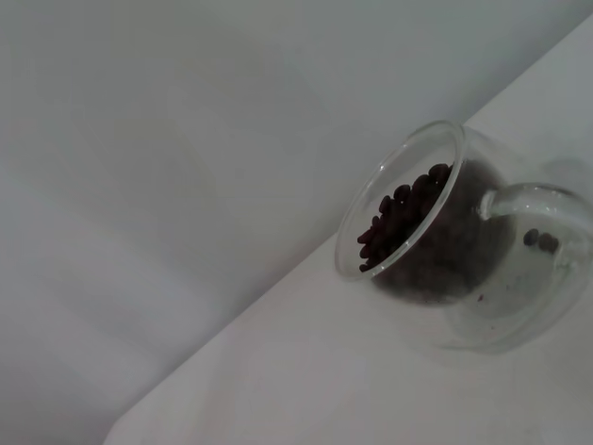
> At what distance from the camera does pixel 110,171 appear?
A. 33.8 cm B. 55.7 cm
B
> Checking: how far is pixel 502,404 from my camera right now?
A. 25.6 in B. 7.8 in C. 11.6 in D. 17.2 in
C
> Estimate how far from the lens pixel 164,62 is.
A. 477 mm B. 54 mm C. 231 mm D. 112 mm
A
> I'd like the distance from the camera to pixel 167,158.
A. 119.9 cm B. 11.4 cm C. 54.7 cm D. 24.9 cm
C
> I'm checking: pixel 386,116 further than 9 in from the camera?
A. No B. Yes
B
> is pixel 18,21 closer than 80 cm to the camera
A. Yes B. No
A
